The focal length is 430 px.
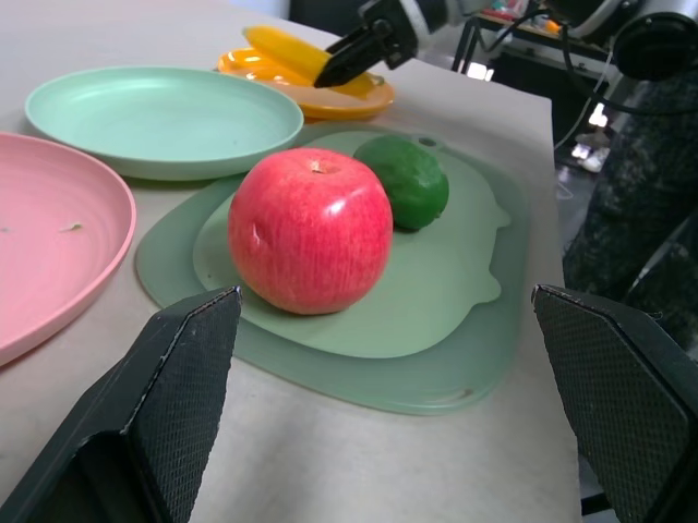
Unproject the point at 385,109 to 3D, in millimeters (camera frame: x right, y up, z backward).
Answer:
(40, 170, -477)

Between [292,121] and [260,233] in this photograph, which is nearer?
[260,233]

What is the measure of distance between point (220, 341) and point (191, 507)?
0.098 ft

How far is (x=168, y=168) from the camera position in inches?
10.08

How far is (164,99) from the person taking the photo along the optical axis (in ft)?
1.232

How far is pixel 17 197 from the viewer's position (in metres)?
0.232

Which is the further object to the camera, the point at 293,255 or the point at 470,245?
the point at 470,245

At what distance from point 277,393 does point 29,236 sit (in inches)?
6.00

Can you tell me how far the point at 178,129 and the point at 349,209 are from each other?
0.230 m

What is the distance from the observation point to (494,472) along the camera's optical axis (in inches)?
6.56

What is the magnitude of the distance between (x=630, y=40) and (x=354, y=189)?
0.954 feet

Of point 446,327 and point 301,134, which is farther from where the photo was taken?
point 301,134

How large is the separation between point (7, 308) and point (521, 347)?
0.238 m

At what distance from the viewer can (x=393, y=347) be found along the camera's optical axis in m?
0.201

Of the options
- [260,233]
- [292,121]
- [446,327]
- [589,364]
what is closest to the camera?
[589,364]

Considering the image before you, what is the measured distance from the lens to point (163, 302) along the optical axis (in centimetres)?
19.9

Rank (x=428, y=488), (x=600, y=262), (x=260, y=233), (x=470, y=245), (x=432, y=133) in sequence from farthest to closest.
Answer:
(x=600, y=262), (x=432, y=133), (x=470, y=245), (x=260, y=233), (x=428, y=488)

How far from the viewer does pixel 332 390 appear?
0.178 m

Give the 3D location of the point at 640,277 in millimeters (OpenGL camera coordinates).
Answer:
(592, -31, -865)

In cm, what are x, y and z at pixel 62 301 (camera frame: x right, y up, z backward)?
(-12.3, -1.7, -18.2)

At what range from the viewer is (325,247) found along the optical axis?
0.174 meters

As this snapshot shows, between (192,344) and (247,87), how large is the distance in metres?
0.371

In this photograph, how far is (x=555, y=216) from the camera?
35.4 centimetres
